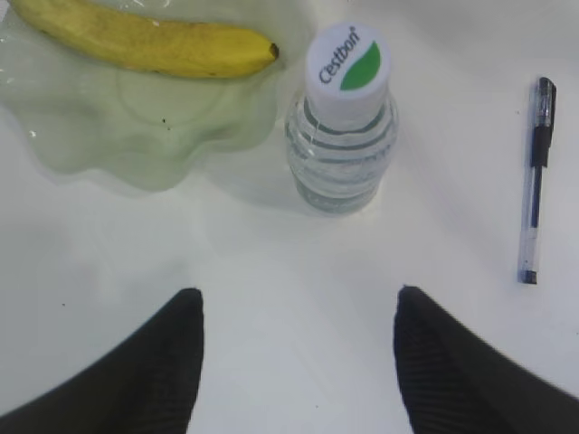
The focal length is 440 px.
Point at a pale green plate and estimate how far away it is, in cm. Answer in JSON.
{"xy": [136, 136], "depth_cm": 35.0}
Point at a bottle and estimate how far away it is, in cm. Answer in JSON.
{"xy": [347, 68], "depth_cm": 16.2}
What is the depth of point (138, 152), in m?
0.336
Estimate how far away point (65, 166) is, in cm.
30.1
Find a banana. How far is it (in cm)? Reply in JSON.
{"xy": [145, 40], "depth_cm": 33.5}
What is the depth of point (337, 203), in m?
0.278
